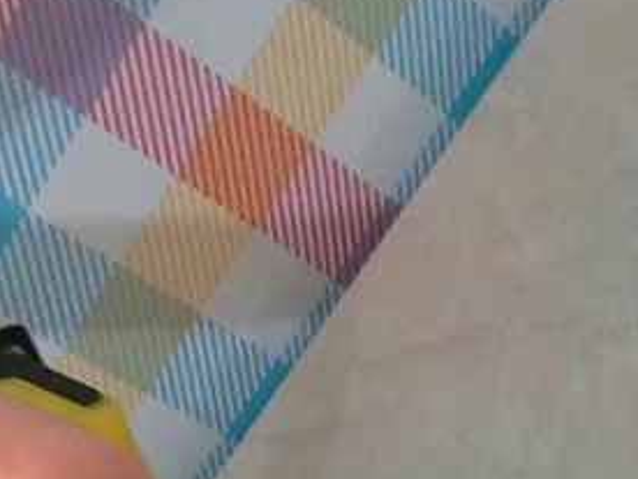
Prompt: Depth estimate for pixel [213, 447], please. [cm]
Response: Pixel [213, 447] sits about 82.4 cm away.

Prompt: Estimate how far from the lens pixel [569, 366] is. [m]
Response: Somewhere near 0.522 m.

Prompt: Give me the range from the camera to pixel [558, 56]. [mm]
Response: That's 709 mm.

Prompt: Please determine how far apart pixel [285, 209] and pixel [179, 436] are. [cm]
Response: Approximately 22.6 cm.

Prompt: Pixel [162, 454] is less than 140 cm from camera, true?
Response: Yes.

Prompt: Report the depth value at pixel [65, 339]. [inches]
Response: Looks like 29.5 in.

